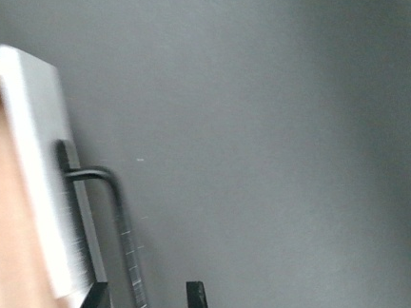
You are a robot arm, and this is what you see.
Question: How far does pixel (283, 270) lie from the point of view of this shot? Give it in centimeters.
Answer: 41.6

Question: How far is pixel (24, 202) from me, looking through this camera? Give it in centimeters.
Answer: 25.4

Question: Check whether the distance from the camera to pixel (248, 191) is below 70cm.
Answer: yes

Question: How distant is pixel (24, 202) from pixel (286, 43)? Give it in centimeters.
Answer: 29.1

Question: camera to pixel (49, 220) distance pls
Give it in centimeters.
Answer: 19.8

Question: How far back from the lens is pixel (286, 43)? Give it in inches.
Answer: 15.3

